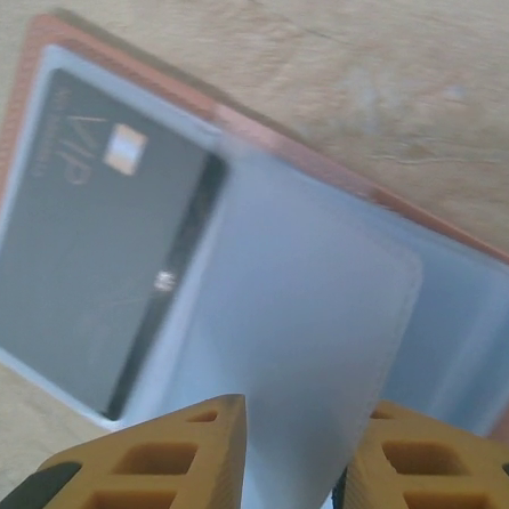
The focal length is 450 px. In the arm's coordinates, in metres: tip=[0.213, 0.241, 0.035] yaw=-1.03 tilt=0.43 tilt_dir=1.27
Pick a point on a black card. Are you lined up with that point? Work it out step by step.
Black card: pixel (86, 253)
Going straight down, the gripper lands at: (319, 368)
Offset right in the image ≈ -0.066 m
Offset up in the image ≈ 0.028 m
Image right, in the arm's axes = (cos(yaw), sin(yaw)) = (cos(-1.03), sin(-1.03)) = (0.515, -0.857)
Image up, in the arm's axes = (-sin(yaw), cos(yaw)) = (0.857, 0.515)
Move = offset right · image right + offset up · image up = -0.066 · (0.515, -0.857) + 0.028 · (0.857, 0.515) = (-0.010, 0.071) m
Target = tip + move = (0.213, 0.241) + (-0.010, 0.071) = (0.203, 0.312) m
Length of the move = √((-0.010)² + 0.071²) = 0.072 m
Lined up (within 0.02 m)? 0.072 ≥ 0.02, so no
